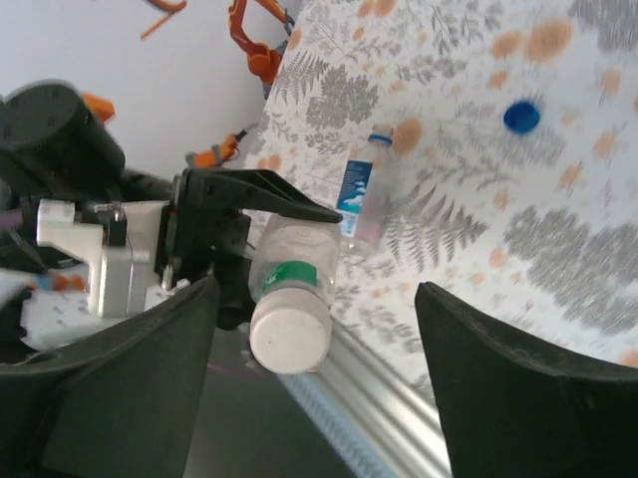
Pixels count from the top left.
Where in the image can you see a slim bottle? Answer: column 360, row 198
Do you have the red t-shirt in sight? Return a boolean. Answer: false
